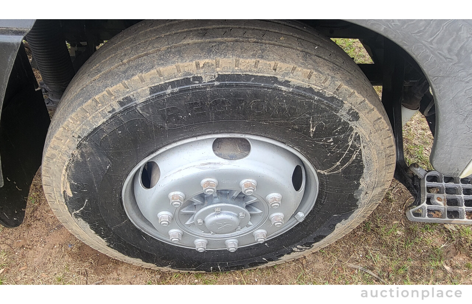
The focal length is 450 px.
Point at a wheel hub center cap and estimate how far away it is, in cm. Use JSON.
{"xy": [222, 218], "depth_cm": 145.1}
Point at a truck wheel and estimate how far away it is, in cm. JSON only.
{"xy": [217, 145], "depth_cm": 133.4}
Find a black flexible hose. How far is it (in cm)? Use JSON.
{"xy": [51, 56], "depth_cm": 145.8}
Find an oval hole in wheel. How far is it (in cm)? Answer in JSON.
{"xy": [231, 148], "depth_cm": 133.8}
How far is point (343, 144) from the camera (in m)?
1.304
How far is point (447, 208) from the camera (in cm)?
158.7
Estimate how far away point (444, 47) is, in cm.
107.5
